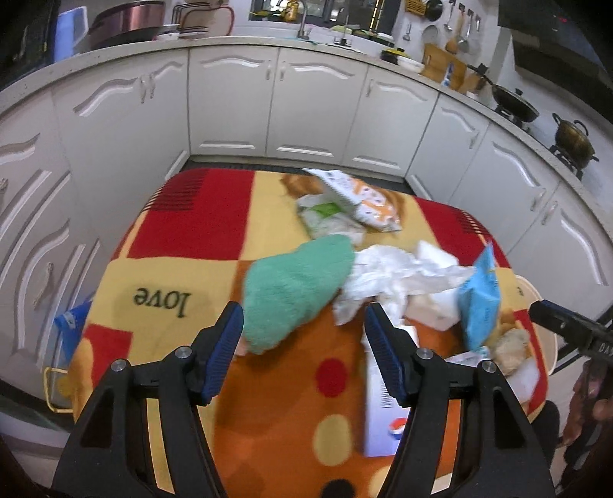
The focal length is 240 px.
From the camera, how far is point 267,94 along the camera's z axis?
1.00 metres

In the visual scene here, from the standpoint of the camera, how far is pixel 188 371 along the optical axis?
0.07m

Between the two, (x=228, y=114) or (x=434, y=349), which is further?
(x=228, y=114)

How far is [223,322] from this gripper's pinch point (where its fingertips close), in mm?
50

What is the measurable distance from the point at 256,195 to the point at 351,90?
1081mm

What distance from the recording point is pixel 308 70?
909 millimetres

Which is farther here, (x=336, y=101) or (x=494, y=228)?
(x=336, y=101)

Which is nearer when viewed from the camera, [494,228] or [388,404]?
[388,404]

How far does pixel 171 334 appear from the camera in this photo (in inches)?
6.36

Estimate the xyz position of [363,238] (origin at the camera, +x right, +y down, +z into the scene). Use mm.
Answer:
(65, -13, 253)

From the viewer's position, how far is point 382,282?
17.7 cm

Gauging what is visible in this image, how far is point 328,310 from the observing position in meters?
0.20

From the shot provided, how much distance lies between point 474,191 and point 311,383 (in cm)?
110.3

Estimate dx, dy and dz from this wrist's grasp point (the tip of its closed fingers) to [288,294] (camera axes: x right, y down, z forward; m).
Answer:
(-0.010, -0.005, 0.030)

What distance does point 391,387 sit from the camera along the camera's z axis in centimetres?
7.1

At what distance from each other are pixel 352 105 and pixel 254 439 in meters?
1.34

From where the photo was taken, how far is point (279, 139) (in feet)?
3.97

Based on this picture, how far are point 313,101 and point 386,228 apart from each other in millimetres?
1071

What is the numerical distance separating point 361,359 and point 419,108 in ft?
4.64

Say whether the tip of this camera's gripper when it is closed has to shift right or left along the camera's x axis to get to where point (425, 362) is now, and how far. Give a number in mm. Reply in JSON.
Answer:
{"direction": "right", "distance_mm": 43}

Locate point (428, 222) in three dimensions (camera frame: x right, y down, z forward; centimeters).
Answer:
(19.1, -4.3, 32.4)

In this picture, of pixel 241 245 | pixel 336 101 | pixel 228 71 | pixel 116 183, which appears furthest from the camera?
pixel 336 101

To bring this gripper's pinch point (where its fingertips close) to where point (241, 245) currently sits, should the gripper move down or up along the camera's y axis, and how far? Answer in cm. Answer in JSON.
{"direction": "up", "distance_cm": 4.0}

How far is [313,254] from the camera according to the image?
0.637 feet

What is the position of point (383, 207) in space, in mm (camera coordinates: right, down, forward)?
(96, -52, 269)

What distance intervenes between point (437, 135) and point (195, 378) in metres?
1.45

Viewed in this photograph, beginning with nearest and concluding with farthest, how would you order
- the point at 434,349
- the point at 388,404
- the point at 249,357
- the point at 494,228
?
1. the point at 388,404
2. the point at 249,357
3. the point at 434,349
4. the point at 494,228
